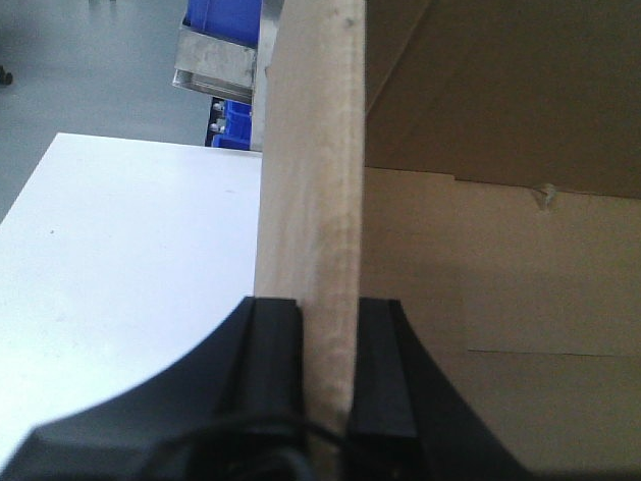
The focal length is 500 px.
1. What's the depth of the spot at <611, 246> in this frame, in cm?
41cm
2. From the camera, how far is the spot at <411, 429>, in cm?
7cm
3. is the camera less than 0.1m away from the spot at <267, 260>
no
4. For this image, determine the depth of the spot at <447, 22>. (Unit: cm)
24cm
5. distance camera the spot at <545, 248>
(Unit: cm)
40cm
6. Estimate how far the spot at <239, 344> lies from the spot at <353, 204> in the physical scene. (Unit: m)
0.03m
